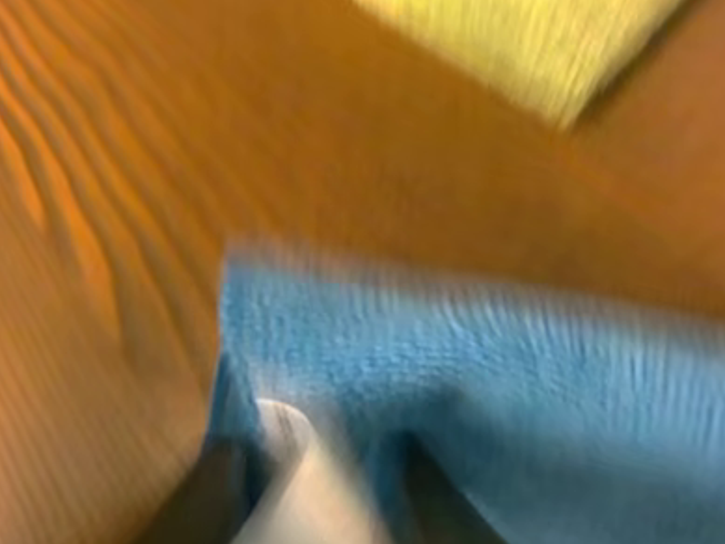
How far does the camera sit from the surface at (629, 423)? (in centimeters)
Depth: 13.5 cm.

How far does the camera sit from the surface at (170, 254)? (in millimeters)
The depth is 193 mm.

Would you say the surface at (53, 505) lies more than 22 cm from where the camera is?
no

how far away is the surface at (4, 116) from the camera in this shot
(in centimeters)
That's 23.7 cm.

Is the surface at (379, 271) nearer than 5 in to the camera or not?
no

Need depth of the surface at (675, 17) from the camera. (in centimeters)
It's 18.2 cm away.

